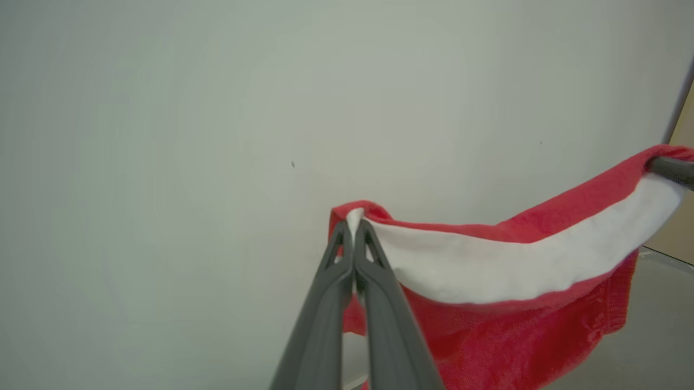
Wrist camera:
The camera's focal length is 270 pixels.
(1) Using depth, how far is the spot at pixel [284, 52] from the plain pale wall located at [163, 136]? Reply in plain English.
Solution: Best guess: 183 mm.
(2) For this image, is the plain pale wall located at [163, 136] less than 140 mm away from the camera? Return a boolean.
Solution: False
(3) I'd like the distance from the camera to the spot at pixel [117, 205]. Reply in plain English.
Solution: That's 317 mm.
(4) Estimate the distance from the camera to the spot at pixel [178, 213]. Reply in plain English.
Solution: The spot at pixel [178, 213] sits about 348 mm away.
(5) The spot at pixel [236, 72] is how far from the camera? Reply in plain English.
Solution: 327 mm from the camera.
